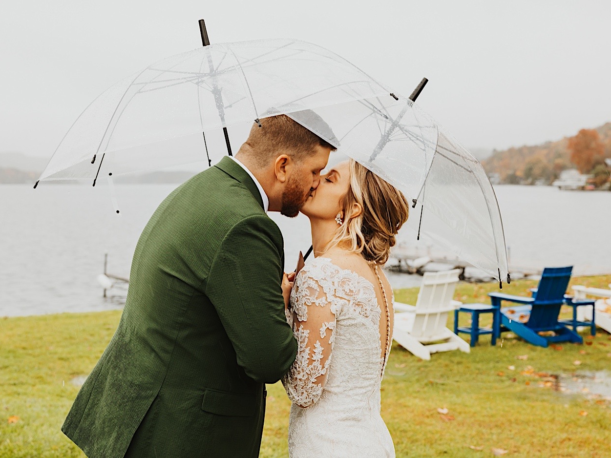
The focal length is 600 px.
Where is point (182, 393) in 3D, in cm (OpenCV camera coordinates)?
(-46, 61, 221)

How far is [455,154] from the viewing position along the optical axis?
2.97 metres

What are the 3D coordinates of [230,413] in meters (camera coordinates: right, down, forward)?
(-0.29, 0.72, 2.30)

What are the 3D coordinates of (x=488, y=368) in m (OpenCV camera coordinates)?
(2.58, 1.97, 8.53)

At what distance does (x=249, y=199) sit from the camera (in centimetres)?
218

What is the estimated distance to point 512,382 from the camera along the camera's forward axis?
25.8 feet

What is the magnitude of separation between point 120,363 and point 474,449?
4022 mm

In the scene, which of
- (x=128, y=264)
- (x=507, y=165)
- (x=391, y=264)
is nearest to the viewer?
(x=391, y=264)

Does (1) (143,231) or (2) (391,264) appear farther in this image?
(2) (391,264)

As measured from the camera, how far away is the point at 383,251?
9.46 feet

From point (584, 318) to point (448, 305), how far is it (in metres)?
3.47

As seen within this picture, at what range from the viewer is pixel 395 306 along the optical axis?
10.3 m

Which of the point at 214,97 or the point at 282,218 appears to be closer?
the point at 214,97

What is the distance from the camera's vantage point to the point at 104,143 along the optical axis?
2502mm

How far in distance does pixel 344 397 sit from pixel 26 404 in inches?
184

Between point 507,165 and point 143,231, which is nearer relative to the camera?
point 143,231

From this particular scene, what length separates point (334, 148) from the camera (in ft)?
8.28

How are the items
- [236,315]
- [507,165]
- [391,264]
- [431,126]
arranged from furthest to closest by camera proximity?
1. [507,165]
2. [391,264]
3. [431,126]
4. [236,315]

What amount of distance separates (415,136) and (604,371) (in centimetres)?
723

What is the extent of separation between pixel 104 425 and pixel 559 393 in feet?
21.1

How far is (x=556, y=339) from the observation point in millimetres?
10053

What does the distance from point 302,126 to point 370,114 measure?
464mm

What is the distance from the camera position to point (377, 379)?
9.54 ft
